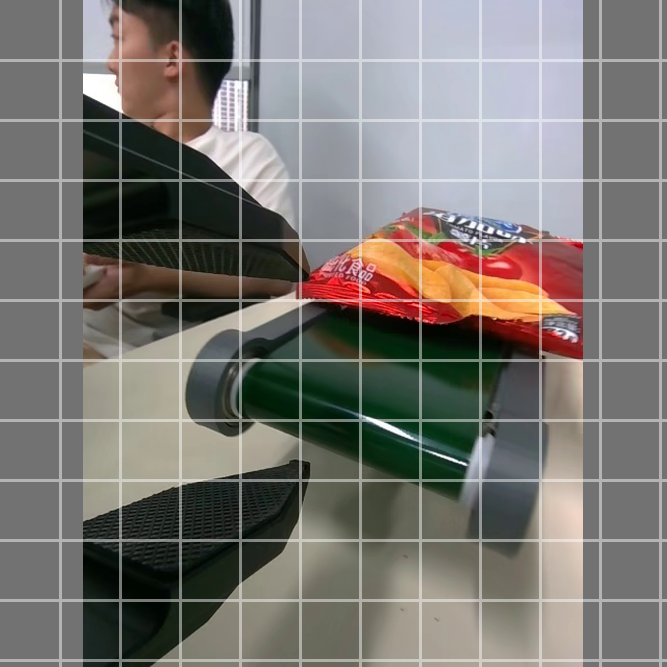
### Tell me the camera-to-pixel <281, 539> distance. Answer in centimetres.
7.9

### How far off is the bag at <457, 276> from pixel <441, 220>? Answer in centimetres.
9.2

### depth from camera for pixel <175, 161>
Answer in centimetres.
6.1

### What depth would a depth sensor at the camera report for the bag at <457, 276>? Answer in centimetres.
19.2

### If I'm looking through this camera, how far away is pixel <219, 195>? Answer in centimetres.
6.6

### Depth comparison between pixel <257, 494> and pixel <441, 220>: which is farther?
pixel <441, 220>

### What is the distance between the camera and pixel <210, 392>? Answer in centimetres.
13.6

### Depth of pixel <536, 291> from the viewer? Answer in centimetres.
17.7

